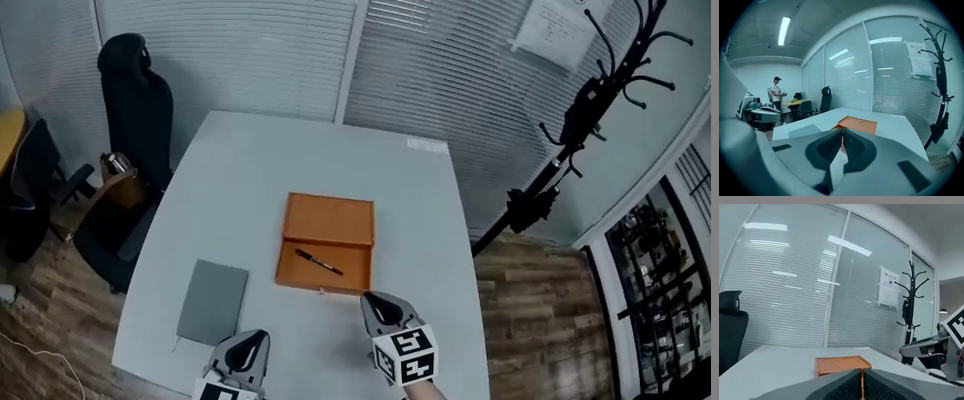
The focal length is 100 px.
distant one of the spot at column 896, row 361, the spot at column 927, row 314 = spot at column 927, row 314
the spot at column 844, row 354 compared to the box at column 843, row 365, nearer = box at column 843, row 365
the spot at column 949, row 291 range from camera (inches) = 85
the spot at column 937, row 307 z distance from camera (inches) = 63
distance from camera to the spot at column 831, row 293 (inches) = 39
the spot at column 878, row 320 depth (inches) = 44
